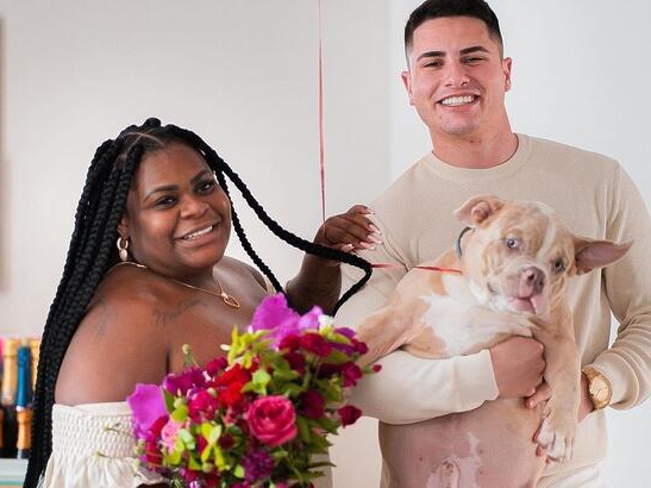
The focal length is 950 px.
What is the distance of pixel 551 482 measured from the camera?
1418 millimetres

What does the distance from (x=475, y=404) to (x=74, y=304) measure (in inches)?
25.3

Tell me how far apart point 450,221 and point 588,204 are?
20cm

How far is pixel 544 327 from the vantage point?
1.31 m

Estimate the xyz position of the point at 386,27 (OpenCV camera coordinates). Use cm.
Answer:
(20, -70, 309)

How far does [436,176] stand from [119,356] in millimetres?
547

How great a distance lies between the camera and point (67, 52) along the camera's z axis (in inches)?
126

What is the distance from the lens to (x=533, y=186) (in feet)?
4.59

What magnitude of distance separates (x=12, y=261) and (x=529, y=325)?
2.34 m

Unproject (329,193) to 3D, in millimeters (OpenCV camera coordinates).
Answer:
(11, -163, 3067)

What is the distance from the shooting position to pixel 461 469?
136 centimetres

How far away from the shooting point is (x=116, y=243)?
1.57 metres

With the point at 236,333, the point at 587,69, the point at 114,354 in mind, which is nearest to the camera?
the point at 236,333

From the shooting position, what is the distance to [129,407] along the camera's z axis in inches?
54.9

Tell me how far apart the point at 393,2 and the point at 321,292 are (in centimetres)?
156

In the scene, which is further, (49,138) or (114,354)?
(49,138)

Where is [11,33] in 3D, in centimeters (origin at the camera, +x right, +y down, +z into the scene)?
(-106, -71, 320)

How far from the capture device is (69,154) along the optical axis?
319 cm

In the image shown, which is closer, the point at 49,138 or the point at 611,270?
the point at 611,270

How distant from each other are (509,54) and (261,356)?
1.28 m

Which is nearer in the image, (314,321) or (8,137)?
(314,321)

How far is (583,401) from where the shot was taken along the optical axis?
1361 millimetres

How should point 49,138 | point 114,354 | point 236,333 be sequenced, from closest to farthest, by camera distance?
point 236,333 < point 114,354 < point 49,138
